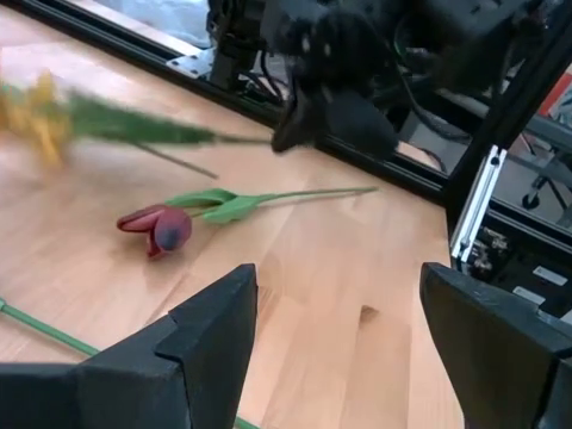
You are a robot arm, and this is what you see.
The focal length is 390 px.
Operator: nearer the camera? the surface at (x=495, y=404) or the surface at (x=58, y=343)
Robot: surface at (x=495, y=404)
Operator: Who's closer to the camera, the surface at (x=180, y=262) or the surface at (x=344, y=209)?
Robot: surface at (x=180, y=262)
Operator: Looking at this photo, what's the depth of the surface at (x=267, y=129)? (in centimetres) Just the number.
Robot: 54.8
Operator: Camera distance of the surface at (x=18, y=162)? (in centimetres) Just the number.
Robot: 33.4
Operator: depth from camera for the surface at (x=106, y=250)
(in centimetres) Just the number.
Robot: 29.1
